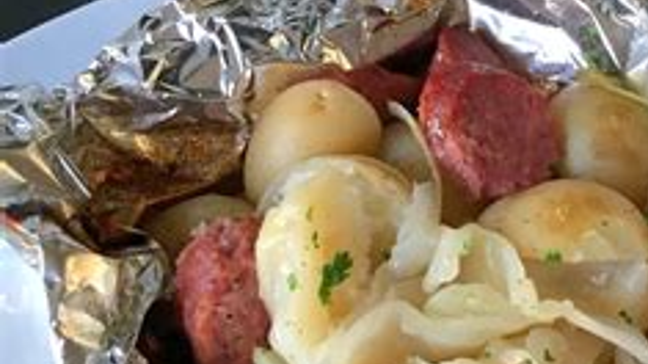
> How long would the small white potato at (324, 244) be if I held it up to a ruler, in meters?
0.046 meters
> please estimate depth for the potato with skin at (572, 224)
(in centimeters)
56.6 centimeters
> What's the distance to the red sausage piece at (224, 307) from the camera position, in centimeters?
54.4 centimeters
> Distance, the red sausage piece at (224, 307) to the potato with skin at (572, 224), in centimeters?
7.9 centimeters
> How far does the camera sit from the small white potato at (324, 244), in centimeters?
54.9 centimeters
